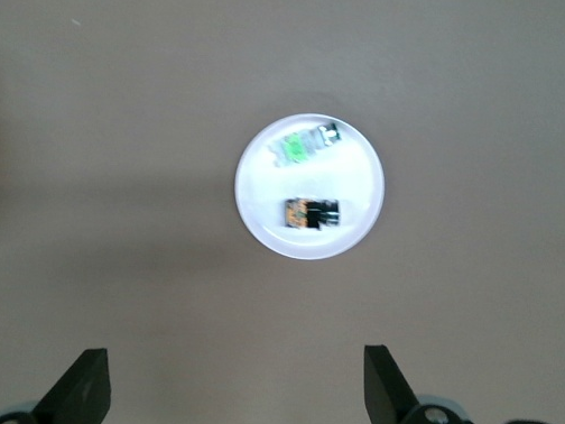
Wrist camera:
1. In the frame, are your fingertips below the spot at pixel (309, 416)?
No.
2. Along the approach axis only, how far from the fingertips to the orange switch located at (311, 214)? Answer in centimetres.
About 37.8 centimetres along the axis.
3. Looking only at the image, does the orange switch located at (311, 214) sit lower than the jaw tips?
No.
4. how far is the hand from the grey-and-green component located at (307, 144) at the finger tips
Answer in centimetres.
Approximately 38.3 centimetres.
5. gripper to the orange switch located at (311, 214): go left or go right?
Pretty sure it's right.
